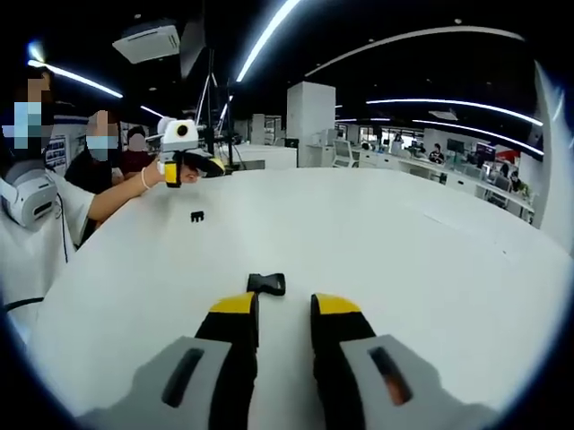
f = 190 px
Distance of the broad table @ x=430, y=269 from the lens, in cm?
15.0 cm
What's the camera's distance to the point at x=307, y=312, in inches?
4.7 in
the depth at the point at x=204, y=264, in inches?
6.4 in
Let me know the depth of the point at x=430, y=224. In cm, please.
25.3 cm
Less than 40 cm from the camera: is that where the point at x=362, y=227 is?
yes
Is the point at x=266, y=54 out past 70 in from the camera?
yes
